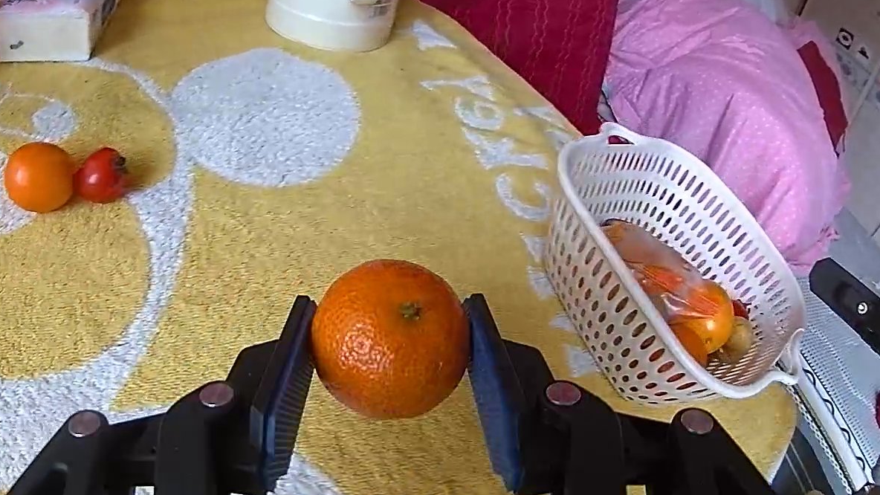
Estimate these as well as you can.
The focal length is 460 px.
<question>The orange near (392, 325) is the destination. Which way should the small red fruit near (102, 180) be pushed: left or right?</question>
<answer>right</answer>
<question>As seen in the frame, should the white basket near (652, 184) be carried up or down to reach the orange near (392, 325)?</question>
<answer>down</answer>
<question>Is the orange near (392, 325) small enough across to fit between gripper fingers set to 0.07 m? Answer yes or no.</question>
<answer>yes</answer>
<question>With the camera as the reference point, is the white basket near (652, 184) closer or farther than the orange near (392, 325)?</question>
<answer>farther</answer>
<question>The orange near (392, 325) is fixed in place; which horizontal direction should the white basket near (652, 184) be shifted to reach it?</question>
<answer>left</answer>
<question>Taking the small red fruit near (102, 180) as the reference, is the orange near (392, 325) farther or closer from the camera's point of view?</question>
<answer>closer</answer>
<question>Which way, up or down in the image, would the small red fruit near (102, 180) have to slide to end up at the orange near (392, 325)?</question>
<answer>down</answer>
